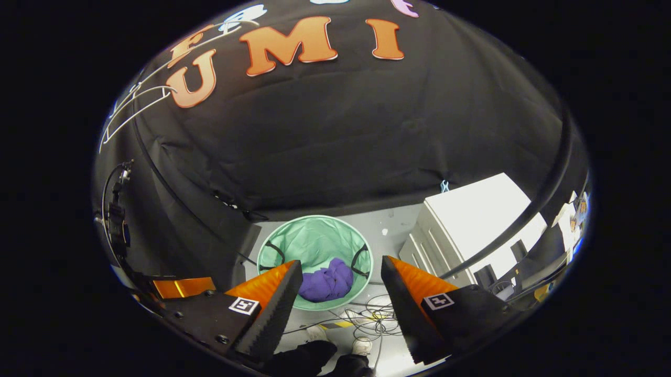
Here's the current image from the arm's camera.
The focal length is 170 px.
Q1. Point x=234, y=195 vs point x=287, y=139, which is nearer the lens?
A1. Point x=287, y=139.

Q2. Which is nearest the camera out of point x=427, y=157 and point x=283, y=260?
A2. Point x=283, y=260.

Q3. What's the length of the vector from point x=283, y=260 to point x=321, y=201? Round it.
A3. 0.67 metres.

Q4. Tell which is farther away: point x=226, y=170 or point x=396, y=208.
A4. Point x=396, y=208.

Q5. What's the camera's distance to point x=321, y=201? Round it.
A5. 1.21 metres.

